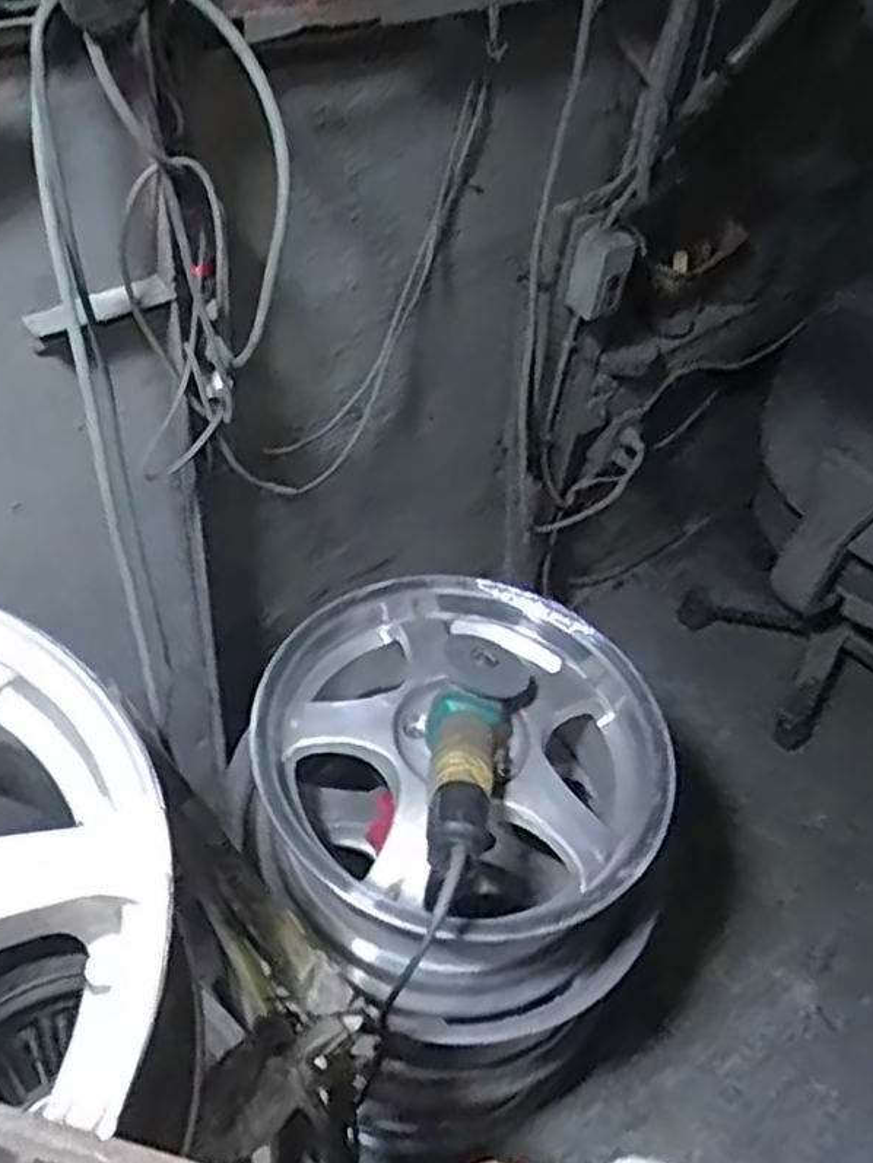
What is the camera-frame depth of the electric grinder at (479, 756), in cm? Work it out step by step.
Edges: (481, 638), (435, 908)
Actual size across the line of sight ~ 26.7 cm
Size in the image = sqrt((481 - 435)**2 + (908 - 638)**2) = 274 px
Focal length ~ 910 px
Depth = focal length * actual size / size in the image = 910 * 26.7 / 274 = 88.7 cm
